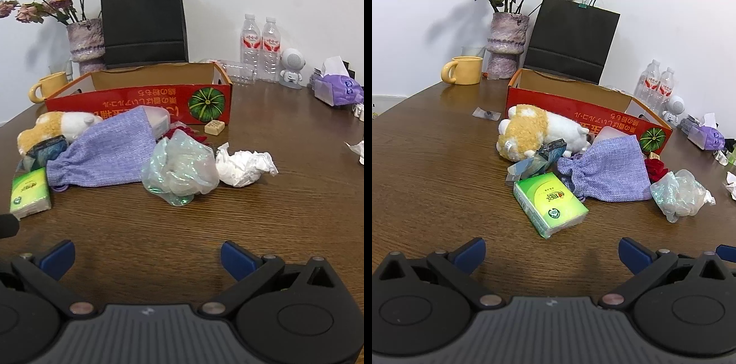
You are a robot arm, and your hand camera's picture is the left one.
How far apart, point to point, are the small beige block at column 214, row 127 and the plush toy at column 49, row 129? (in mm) around 248 mm
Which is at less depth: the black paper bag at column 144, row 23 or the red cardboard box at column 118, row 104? the red cardboard box
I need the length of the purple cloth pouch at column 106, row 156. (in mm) around 136 mm
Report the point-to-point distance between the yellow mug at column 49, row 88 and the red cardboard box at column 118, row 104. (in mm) around 398 mm
